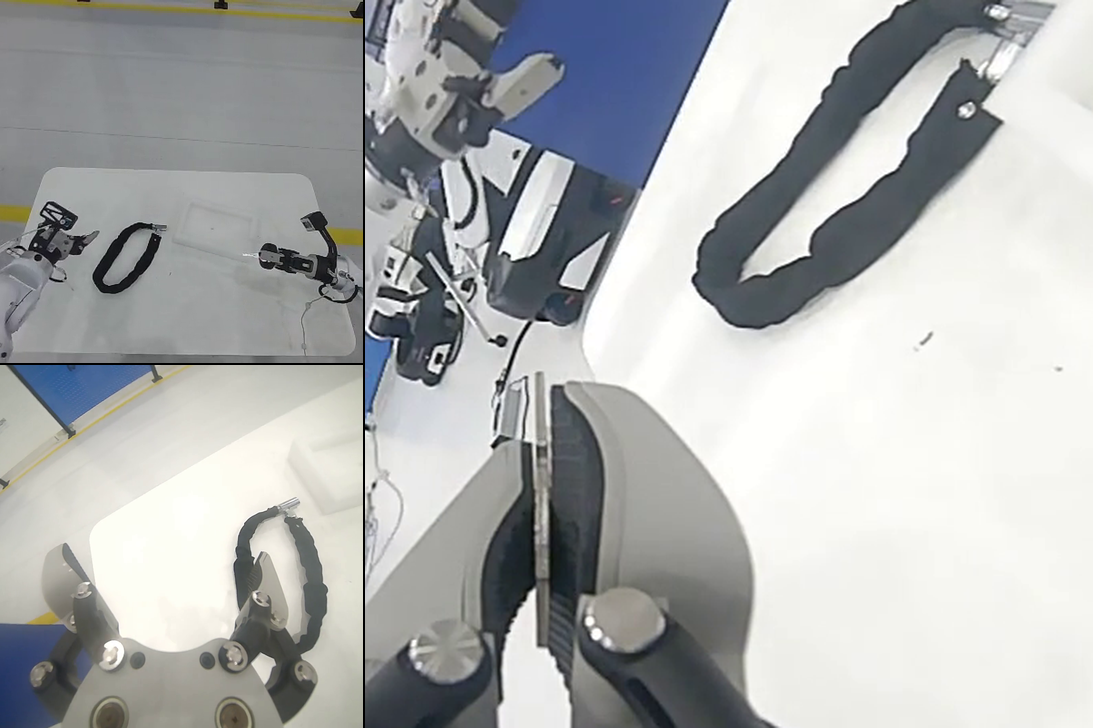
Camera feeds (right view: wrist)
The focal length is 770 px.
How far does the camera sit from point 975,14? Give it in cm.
44.9 cm.
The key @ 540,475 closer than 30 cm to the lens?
Yes.
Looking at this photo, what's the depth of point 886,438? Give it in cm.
40.1 cm.
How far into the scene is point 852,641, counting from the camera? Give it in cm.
36.4 cm.
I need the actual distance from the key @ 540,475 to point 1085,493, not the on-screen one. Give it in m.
0.251 m.
